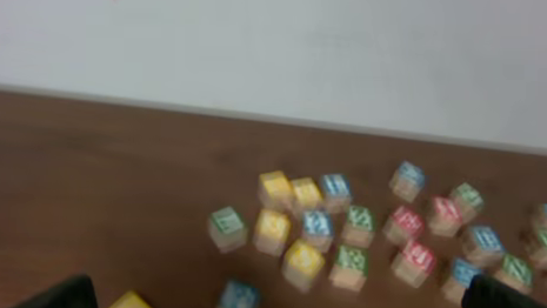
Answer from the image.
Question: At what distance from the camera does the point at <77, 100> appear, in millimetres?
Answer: The camera is 580 millimetres from the point at <77, 100>.

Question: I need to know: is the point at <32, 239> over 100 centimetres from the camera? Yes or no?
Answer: No.

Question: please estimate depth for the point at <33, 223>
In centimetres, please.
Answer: Maybe 41.3 centimetres.

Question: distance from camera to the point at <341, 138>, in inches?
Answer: It's about 23.9 inches away.

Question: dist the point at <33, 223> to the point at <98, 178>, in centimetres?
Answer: ~8.8 centimetres

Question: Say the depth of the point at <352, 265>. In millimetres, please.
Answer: Looks like 394 millimetres.

